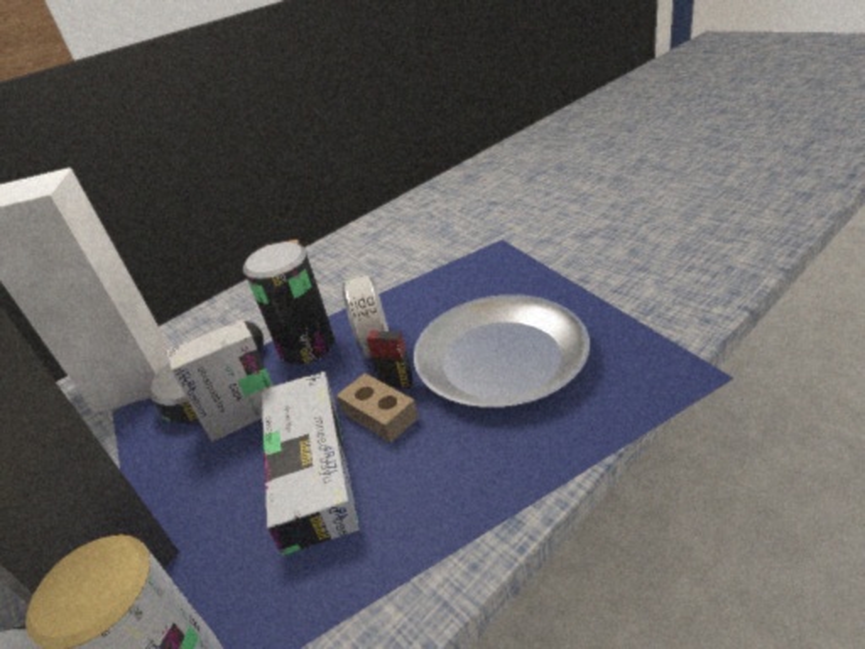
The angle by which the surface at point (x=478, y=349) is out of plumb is 90°.
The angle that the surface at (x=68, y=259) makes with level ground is 90°.
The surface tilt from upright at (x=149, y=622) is 0°.
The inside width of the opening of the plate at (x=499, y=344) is 17 cm.
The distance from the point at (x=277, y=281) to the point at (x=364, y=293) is 9 cm.
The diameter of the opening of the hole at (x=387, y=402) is 2 cm.
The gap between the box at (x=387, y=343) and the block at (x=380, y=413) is 1 cm.
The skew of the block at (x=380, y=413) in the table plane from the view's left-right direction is 43°.
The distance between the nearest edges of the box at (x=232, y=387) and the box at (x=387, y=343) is 10 cm.
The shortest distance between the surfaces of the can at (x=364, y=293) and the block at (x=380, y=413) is 3 cm.
